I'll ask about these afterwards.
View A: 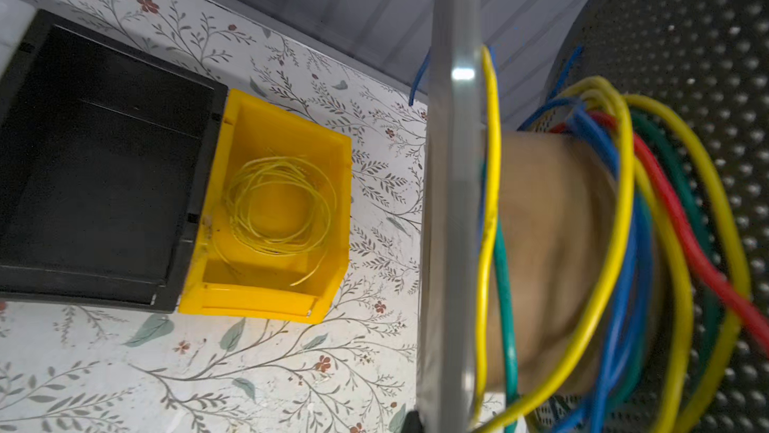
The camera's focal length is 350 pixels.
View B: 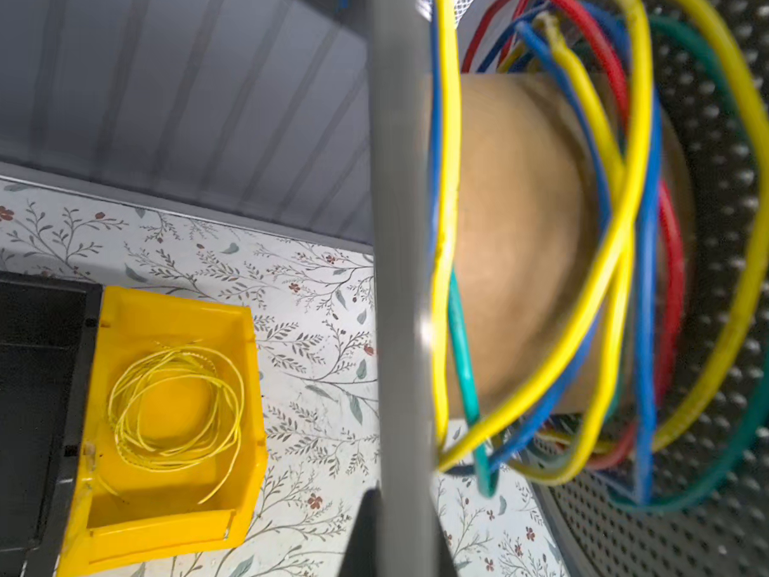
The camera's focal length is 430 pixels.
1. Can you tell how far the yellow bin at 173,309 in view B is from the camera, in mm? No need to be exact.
369
